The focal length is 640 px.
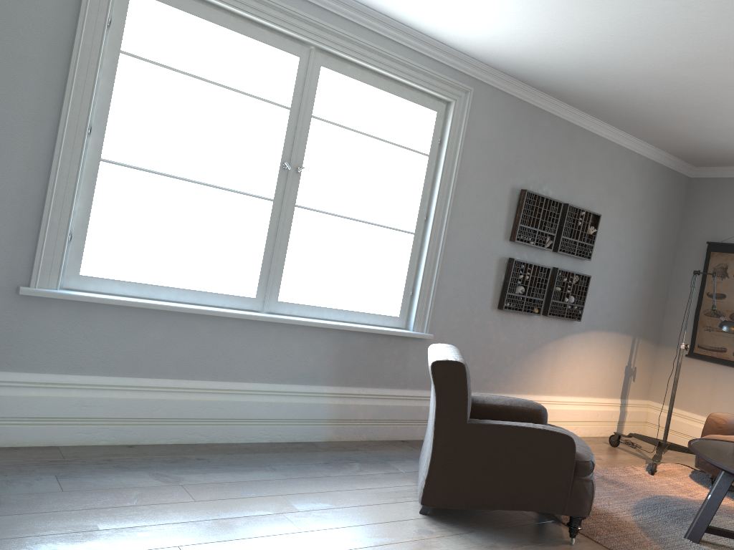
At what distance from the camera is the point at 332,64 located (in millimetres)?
3940

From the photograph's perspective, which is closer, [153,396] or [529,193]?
[153,396]

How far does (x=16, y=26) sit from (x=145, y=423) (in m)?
2.06

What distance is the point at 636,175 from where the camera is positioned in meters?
5.88

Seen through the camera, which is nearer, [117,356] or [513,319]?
[117,356]

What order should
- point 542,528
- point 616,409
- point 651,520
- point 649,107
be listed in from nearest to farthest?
point 542,528, point 651,520, point 649,107, point 616,409

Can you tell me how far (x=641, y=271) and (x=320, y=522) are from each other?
4.48m

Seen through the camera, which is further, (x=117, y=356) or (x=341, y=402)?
(x=341, y=402)

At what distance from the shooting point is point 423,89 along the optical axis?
14.2 feet

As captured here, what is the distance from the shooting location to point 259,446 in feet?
12.4

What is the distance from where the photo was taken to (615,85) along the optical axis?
4.47 meters

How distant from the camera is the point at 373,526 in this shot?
292 cm

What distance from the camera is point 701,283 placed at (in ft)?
20.2

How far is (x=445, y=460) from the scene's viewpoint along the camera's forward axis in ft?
10.3

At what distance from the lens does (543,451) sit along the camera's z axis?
3085 mm

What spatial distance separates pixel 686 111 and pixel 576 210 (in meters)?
1.10

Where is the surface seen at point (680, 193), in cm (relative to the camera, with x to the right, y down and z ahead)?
(314, -77, 636)

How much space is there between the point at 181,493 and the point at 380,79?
2.76 m

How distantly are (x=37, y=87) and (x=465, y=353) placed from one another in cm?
332

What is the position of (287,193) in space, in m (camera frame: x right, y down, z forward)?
(-0.48, -0.47, 3.85)

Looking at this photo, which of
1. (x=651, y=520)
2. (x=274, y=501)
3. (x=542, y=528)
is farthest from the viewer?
(x=651, y=520)

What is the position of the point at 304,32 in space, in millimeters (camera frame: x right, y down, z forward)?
(-366, -1407, 3751)

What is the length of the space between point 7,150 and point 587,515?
328cm
